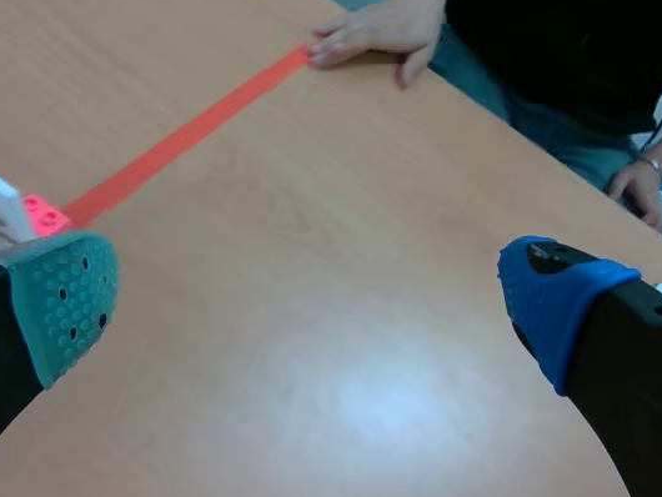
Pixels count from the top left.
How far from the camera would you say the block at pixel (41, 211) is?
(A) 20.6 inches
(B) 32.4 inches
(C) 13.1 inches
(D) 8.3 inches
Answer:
C
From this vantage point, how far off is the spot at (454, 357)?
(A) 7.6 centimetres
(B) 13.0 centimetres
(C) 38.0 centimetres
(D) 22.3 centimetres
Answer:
C
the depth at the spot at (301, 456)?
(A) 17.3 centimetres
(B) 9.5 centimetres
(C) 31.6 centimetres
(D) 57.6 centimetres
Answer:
C
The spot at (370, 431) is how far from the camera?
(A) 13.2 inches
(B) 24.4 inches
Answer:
A
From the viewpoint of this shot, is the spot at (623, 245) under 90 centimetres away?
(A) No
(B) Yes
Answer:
B
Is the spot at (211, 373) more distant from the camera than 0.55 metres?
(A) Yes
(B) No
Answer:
B
